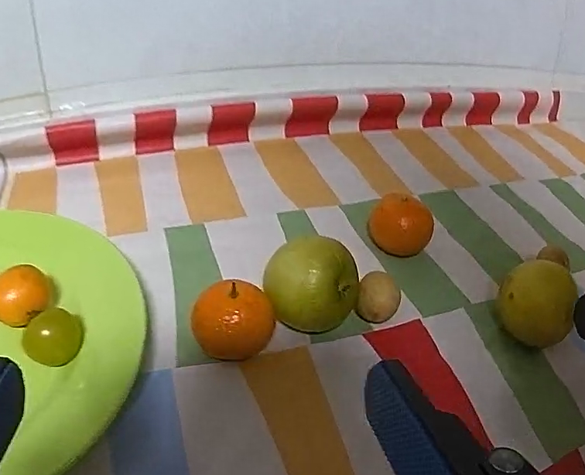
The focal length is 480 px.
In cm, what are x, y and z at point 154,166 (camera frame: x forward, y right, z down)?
(36.9, -11.1, -5.8)

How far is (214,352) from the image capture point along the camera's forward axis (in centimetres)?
21.8

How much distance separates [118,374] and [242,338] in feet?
0.20

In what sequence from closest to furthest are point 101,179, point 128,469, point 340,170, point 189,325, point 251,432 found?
1. point 128,469
2. point 251,432
3. point 189,325
4. point 101,179
5. point 340,170

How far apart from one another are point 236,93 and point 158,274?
0.20 metres

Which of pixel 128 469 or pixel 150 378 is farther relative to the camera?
pixel 150 378

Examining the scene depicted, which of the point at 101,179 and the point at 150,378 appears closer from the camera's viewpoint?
the point at 150,378

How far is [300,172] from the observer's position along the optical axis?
37.9cm

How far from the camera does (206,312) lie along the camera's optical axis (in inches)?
8.55

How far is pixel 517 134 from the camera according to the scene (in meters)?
0.49

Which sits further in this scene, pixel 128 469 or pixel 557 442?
pixel 557 442

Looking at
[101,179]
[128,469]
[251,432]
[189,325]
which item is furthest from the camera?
[101,179]

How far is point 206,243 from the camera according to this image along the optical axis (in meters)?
0.30

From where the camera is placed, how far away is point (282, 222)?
325 mm

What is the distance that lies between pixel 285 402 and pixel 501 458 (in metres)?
0.15

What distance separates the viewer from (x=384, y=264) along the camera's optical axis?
0.30 meters

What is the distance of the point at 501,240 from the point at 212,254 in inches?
8.29

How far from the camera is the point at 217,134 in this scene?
15.83 inches

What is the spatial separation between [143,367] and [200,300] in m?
0.04

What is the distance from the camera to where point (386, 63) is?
0.44 m

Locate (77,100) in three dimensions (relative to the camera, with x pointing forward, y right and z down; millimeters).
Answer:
(358, -177, -117)

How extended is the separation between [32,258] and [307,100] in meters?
0.26

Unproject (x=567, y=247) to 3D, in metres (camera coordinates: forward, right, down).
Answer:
(0.331, 0.220, 0.008)
